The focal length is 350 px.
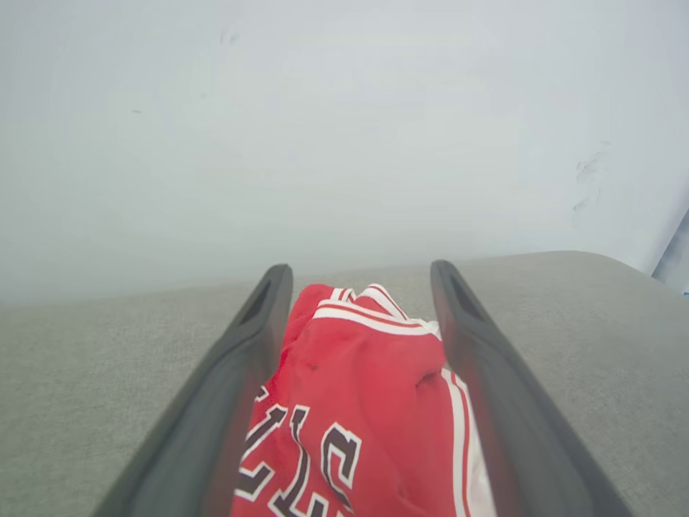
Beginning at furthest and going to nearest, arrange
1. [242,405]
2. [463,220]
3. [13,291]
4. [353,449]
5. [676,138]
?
[676,138] > [463,220] > [13,291] > [353,449] > [242,405]

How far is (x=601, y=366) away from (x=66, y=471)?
41.0 cm

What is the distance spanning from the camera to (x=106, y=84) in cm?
40.6

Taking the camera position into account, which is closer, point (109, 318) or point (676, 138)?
point (109, 318)

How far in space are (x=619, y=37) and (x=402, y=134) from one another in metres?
0.473

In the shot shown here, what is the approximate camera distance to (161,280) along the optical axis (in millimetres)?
529

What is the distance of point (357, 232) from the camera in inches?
23.23

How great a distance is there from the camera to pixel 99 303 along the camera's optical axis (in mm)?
360

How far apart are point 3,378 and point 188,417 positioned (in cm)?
30.0

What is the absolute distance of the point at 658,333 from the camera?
367 millimetres

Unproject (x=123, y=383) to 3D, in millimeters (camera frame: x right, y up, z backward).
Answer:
(-158, -89, -265)

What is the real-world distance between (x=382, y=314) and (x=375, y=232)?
1.174 ft

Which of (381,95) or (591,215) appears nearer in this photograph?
(381,95)

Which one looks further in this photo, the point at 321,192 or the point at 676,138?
the point at 676,138

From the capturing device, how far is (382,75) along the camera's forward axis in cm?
48.6

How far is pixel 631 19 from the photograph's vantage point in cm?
56.8

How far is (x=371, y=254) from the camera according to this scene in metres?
0.620

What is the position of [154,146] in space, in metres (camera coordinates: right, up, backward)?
(-0.233, 0.138, -0.447)

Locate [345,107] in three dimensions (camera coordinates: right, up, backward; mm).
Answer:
(1, 213, -491)

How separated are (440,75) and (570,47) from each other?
0.878ft

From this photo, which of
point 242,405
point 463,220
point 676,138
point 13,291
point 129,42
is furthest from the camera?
point 676,138

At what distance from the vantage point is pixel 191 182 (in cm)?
47.9
